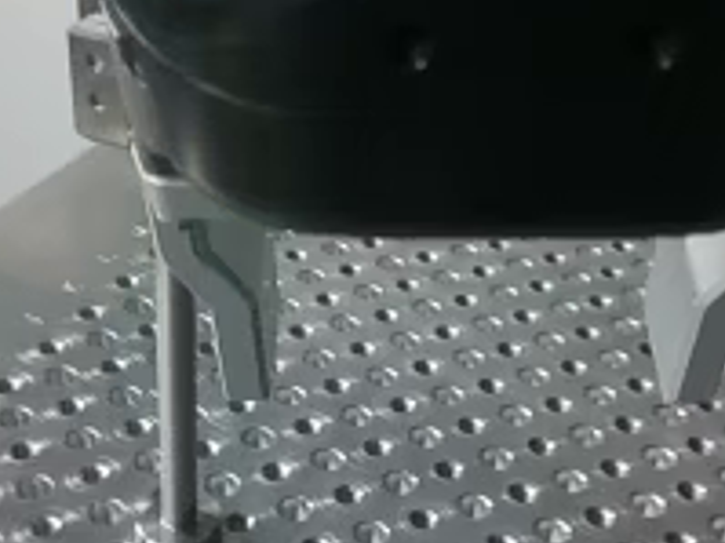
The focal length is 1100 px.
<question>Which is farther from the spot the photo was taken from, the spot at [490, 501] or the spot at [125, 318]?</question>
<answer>the spot at [125, 318]</answer>
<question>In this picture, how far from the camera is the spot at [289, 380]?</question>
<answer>Looks like 314mm.</answer>
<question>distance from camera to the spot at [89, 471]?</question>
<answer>Approximately 279mm.</answer>
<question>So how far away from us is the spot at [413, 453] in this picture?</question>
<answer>291mm from the camera.</answer>
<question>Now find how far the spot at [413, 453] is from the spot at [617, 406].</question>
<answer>approx 65mm</answer>
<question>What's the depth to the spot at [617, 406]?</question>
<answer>315mm or so.</answer>
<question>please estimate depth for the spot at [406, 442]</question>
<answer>I'd estimate 295mm.</answer>
